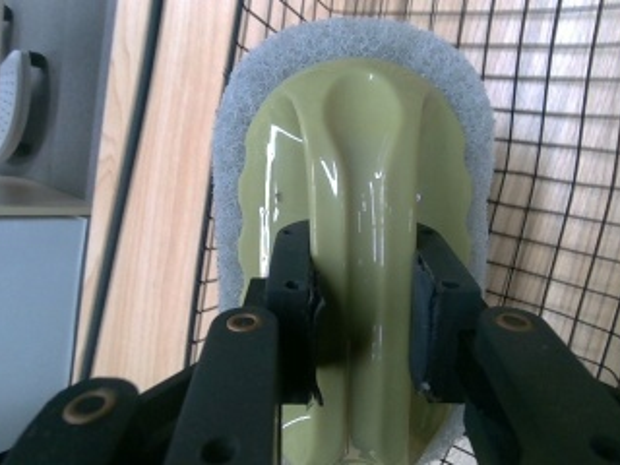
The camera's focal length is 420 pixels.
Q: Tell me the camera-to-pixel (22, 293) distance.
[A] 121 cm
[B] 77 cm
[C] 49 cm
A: A
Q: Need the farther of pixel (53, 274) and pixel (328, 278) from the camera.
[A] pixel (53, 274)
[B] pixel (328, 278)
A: A
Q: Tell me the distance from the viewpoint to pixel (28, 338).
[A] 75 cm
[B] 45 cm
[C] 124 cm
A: C
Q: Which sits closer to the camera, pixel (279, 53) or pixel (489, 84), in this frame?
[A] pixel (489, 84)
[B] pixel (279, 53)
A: B
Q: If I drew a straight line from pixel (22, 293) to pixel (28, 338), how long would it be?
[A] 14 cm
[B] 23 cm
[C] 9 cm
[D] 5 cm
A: A
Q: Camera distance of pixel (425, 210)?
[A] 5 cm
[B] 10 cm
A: B
